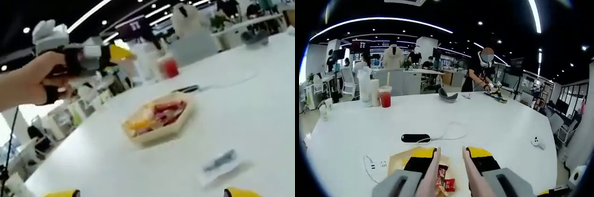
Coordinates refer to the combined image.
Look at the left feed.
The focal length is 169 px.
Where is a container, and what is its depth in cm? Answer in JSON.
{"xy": [161, 131], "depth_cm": 35.7}
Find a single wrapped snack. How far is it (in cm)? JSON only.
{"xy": [219, 164], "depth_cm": 21.5}
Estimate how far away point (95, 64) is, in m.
0.285
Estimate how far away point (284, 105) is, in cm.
25.4
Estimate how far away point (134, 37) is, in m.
2.821
